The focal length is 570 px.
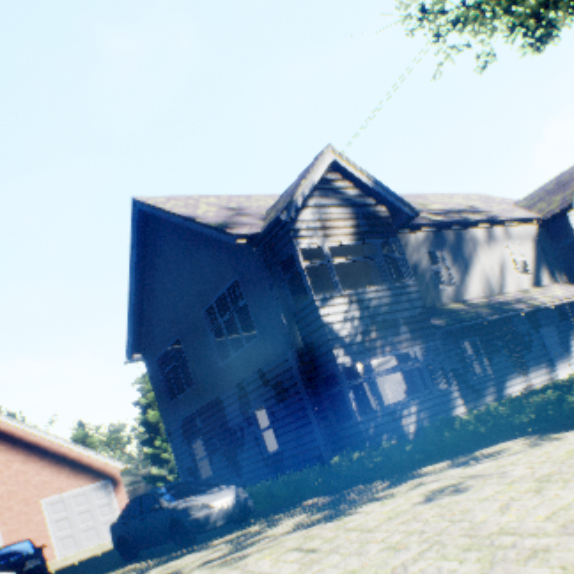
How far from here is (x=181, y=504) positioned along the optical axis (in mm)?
13159

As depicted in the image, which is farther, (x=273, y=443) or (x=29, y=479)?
(x=29, y=479)

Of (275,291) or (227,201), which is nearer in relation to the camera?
(275,291)

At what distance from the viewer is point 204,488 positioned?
1435 cm

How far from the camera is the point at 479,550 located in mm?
5367

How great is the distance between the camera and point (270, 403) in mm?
16718

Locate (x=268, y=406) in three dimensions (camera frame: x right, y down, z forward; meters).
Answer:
(-0.55, 3.69, 16.82)

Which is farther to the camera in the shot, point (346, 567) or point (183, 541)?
point (183, 541)

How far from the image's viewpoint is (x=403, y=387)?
2511cm

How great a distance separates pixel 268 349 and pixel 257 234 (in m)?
3.27

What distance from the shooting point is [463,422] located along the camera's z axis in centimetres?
1238

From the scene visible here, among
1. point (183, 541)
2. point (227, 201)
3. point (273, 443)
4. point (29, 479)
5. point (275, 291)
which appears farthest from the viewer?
point (29, 479)

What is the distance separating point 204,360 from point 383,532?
43.9 ft

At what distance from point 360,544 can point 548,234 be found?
22.3 metres

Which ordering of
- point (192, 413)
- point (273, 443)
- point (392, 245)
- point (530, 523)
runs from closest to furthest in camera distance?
point (530, 523) → point (392, 245) → point (192, 413) → point (273, 443)

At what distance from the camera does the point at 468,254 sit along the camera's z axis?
21949 mm

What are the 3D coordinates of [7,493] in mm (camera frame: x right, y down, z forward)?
(-13463, 10059, 26594)

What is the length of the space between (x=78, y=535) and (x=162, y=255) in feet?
52.1

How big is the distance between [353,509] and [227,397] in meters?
10.1

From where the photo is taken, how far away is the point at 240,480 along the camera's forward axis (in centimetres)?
1877

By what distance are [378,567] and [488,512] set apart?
5.79 ft

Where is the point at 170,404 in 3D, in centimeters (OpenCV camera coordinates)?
(-466, 486, 2258)

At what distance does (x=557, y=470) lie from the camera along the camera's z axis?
772cm
